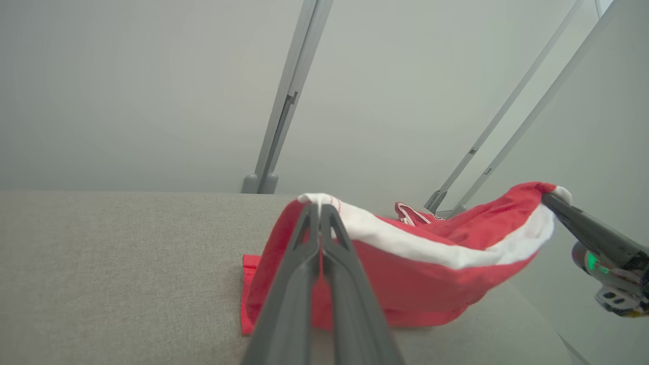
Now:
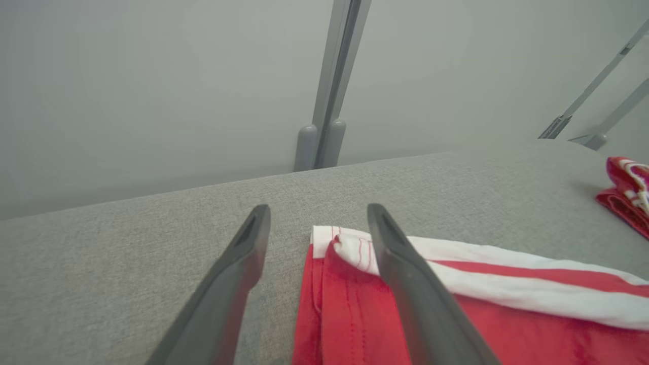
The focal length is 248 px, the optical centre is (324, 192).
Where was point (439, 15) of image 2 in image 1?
[336, 122]
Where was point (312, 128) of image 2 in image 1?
[254, 176]
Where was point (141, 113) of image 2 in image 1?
[144, 151]
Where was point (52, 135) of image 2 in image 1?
[83, 155]
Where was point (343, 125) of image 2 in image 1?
[276, 177]
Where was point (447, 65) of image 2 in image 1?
[345, 149]
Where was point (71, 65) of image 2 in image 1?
[114, 119]
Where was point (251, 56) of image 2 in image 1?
[221, 130]
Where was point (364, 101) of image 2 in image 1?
[291, 164]
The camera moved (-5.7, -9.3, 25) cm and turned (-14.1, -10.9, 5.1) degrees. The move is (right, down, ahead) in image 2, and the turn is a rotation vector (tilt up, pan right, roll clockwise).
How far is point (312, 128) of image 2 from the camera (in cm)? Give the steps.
Same point in image 1: (254, 176)
Lens distortion: small
Corrected for the turn = (254, 176) rotated by (14.1, 10.9, -5.1) degrees = (297, 118)
Shift in x = 297 - 312 = -15 px
Pixels from centre = 297 - 324 = -27 px
Depth = (focal length * move right - pixels from centre * move ahead) / shift = (248 * (-5.7) - (-27) * 25) / (-15) = (-1413.6 - (-675)) / (-15) = -738.6 / (-15) = 49.2 cm
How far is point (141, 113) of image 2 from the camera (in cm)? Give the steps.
Same point in image 1: (144, 151)
Lens distortion: small
Corrected for the turn = (144, 151) rotated by (14.1, 10.9, -5.1) degrees = (194, 107)
Shift in x = 194 - 141 = 53 px
Pixels from centre = 194 - 324 = -130 px
Depth = (focal length * move right - pixels from centre * move ahead) / shift = (248 * (-5.7) - (-130) * 25) / 53 = (-1413.6 - (-3250)) / 53 = 1836.4 / 53 = 34.6 cm
